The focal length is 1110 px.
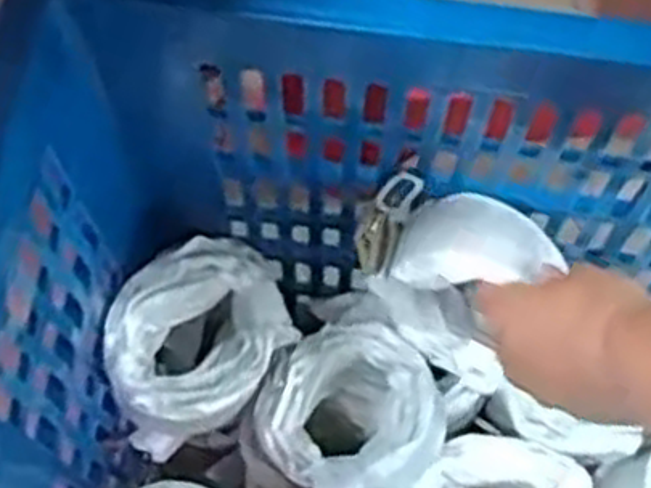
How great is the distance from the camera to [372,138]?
1.717 ft

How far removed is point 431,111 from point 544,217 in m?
0.125

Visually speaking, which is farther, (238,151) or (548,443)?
(548,443)

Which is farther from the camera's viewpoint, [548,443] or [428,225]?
[548,443]

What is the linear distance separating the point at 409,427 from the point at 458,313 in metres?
0.068

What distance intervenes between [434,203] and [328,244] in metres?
0.112

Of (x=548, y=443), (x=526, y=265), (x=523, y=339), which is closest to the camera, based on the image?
(x=523, y=339)

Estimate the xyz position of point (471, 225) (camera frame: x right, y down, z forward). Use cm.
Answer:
(7.2, -0.9, 54.6)

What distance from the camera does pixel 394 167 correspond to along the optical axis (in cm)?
54.1

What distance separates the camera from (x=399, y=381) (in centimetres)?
59.7

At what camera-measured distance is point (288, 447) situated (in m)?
0.584

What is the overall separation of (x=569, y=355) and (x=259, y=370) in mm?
183

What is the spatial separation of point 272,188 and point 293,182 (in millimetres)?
18

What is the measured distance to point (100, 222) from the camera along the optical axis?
0.553m

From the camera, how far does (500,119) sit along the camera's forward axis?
479 mm

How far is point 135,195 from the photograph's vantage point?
23.72 inches

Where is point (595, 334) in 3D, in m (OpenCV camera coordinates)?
(0.112, 0.038, 0.460)

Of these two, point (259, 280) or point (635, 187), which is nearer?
point (635, 187)

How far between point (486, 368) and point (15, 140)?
0.288 meters

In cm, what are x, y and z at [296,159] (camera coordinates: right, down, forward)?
(-1.4, -4.2, 55.2)

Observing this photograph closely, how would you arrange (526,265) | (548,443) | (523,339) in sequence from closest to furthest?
(523,339) < (526,265) < (548,443)

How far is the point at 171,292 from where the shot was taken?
591 millimetres

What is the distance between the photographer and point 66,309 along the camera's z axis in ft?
1.752
